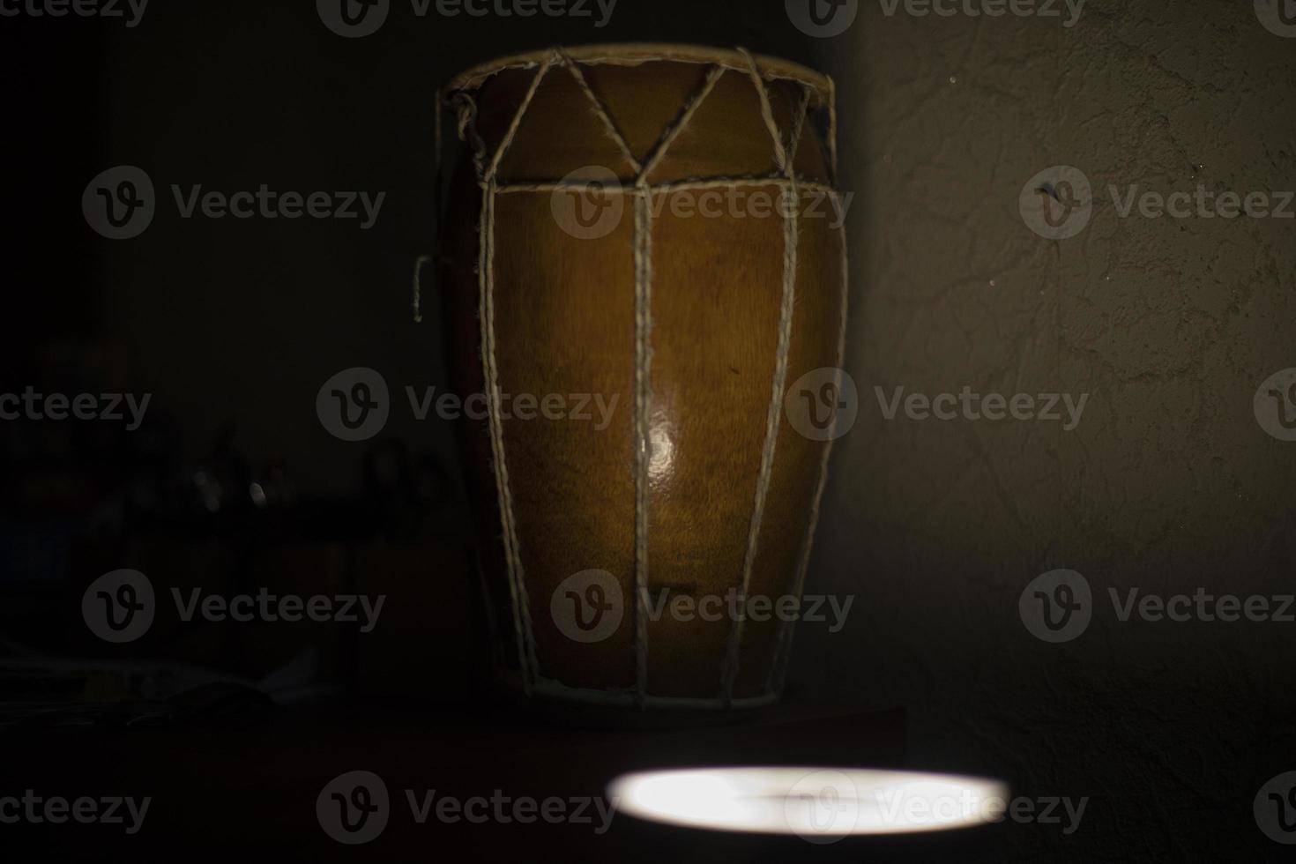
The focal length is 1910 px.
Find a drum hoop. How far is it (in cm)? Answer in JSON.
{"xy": [647, 55], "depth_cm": 126.7}
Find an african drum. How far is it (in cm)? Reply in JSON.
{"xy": [647, 361], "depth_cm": 123.7}
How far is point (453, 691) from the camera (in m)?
1.380
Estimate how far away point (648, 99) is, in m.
1.264
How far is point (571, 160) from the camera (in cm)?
125.7
